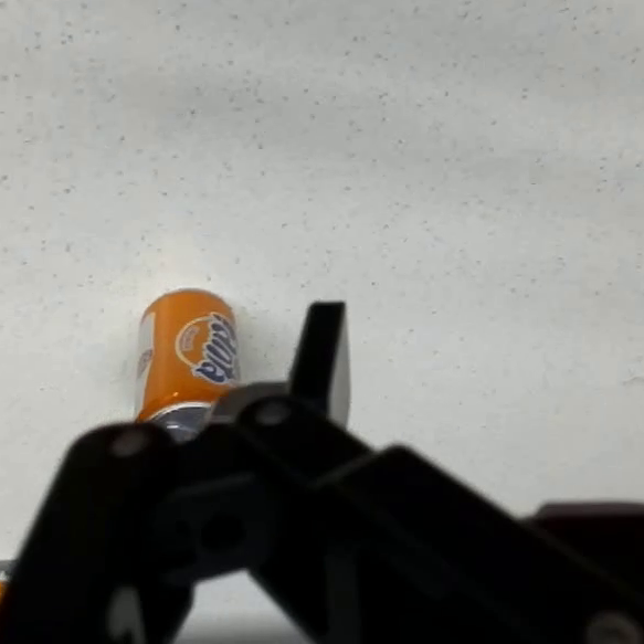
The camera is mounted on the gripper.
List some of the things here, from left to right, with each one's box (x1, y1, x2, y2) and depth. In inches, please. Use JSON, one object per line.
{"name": "round metal object", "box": [110, 427, 150, 457], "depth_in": 4.1}
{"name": "orange soda can", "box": [136, 289, 239, 442], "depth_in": 16.9}

